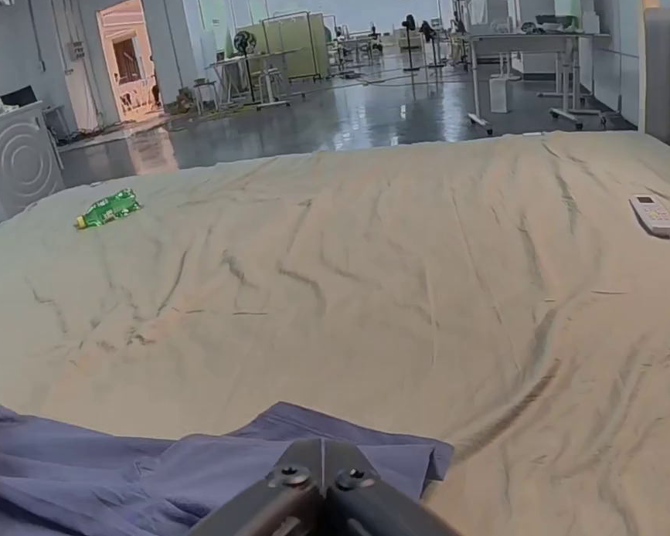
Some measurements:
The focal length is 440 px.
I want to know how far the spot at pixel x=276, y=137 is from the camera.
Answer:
403.4 cm.
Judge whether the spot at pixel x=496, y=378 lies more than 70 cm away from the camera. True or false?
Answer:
False.
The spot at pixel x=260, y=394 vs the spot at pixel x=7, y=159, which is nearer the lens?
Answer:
The spot at pixel x=260, y=394.
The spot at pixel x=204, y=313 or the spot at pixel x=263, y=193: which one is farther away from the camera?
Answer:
The spot at pixel x=263, y=193.
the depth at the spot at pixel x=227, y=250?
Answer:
70.1 cm.
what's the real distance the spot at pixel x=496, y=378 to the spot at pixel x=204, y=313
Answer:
36.1 cm.
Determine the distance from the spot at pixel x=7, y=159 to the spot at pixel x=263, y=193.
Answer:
240.0 cm.
